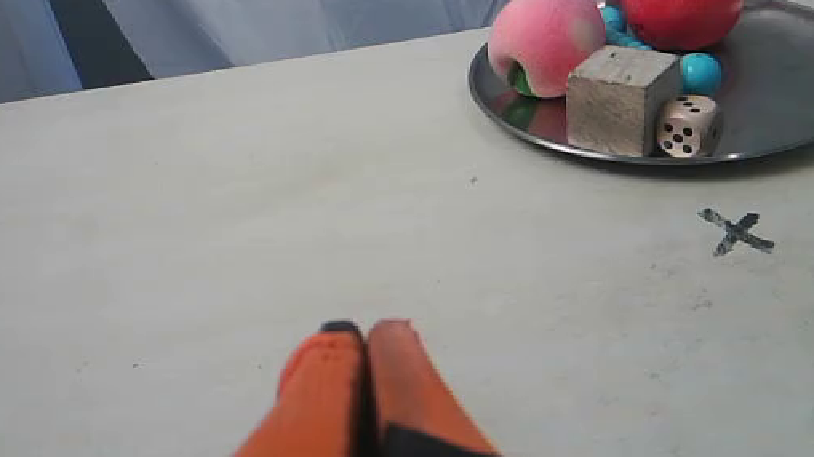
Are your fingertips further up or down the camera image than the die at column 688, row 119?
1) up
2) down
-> 2) down
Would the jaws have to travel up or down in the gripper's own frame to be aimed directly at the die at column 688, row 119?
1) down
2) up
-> 1) down
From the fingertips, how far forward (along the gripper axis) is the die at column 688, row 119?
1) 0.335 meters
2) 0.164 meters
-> 1) 0.335 meters
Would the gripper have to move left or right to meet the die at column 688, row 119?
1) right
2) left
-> 1) right
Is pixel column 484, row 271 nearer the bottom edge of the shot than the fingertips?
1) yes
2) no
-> 2) no
